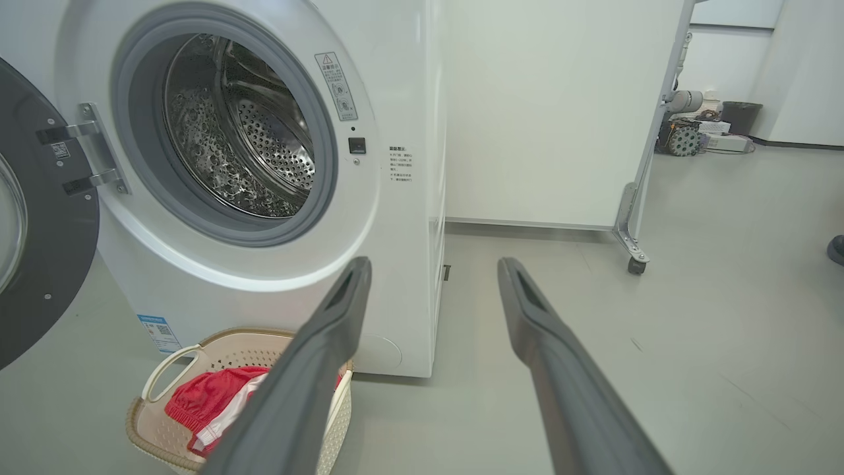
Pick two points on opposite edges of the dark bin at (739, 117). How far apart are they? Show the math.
Real span ~ 28.3 cm
Edge pixels: (720, 115), (756, 120)
Apparent span = sqrt((756 - 720)**2 + (120 - 115)**2) = 36 px
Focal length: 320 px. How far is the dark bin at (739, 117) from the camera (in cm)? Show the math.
Distance from the camera = focal length * real span / apparent span = 320 * 28.3 / 36 = 251.6 cm
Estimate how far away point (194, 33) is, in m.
0.378
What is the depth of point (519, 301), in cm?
8.9
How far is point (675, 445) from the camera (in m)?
0.524
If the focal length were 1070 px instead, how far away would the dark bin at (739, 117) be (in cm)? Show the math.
Distance from the camera = focal length * real span / apparent span = 1070 * 28.3 / 36 = 841.1 cm
